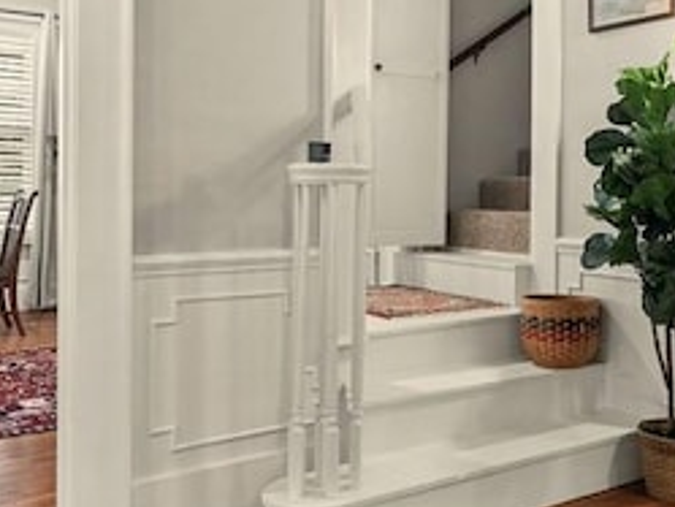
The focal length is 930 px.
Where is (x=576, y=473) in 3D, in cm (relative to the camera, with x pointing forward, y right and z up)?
(329, 84, -76)

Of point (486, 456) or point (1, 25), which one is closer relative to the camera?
point (486, 456)

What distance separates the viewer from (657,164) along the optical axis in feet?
9.87

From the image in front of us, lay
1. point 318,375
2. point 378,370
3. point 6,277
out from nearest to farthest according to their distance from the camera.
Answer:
point 318,375 → point 378,370 → point 6,277

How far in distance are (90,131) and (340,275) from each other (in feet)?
2.82

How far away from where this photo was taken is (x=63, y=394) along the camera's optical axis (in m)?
2.88

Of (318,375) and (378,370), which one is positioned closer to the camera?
(318,375)

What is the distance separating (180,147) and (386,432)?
119cm

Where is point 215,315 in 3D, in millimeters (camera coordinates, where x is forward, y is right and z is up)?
(3087, -375, -187)

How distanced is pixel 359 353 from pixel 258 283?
1.32 feet

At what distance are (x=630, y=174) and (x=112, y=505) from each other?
192cm

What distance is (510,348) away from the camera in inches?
151

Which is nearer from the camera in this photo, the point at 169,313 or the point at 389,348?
the point at 169,313

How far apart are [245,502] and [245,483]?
62 millimetres

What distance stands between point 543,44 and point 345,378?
169 centimetres

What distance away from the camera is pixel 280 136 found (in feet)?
10.4

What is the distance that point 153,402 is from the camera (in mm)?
3005

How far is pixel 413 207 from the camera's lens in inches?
194

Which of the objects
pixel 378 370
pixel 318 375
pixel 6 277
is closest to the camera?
pixel 318 375

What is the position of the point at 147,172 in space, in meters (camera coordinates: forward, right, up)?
(2.93, -0.57, 0.26)

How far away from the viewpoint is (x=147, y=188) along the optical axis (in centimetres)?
294

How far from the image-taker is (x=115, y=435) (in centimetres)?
292

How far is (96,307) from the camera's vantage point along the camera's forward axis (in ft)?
9.37
